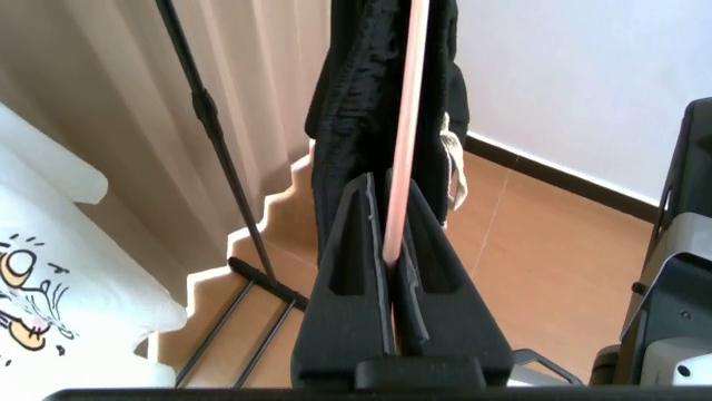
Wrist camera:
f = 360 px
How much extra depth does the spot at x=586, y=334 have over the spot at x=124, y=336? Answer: 508 mm.
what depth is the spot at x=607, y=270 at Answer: 1340 mm.
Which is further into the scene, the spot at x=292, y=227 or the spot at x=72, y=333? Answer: The spot at x=292, y=227.
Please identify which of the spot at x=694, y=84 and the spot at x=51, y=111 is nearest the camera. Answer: The spot at x=51, y=111.
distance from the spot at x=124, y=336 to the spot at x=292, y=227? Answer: 806 mm.
